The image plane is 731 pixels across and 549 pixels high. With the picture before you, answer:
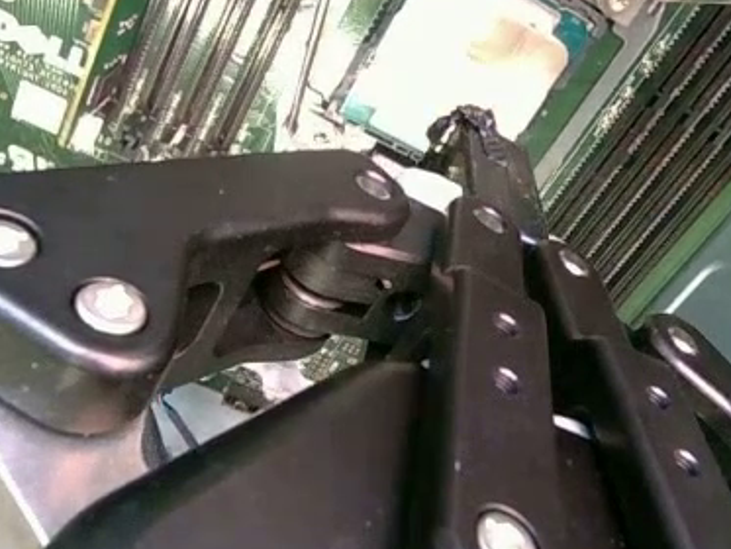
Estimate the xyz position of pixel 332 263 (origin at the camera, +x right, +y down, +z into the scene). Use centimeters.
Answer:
(-0.4, -0.2, 10.8)

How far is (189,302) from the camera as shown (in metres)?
0.099

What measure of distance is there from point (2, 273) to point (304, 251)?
44mm

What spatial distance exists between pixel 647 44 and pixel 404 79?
0.208 ft

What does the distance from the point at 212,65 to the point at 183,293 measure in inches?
5.40

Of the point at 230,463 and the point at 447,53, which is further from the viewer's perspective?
the point at 447,53

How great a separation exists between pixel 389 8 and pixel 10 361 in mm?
145

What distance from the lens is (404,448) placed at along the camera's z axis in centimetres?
7.9

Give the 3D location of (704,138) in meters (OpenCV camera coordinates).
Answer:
(0.091, -0.036, 0.200)

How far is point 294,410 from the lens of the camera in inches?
3.05

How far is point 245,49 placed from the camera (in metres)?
0.200

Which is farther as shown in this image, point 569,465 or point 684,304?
point 684,304

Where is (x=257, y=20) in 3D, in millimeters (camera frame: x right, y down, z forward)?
(-27, -64, 195)

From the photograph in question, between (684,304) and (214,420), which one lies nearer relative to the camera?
(684,304)

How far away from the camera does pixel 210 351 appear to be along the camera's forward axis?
104 mm

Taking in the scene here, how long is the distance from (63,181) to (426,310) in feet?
0.159

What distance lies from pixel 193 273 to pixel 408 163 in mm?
131

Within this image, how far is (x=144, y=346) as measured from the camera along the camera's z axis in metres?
0.071

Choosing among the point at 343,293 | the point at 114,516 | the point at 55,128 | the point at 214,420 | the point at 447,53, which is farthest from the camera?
the point at 214,420

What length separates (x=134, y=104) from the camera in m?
0.208

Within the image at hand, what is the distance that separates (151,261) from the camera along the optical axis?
0.080 m

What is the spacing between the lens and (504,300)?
0.098 metres

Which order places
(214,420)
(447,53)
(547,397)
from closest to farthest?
(547,397), (447,53), (214,420)
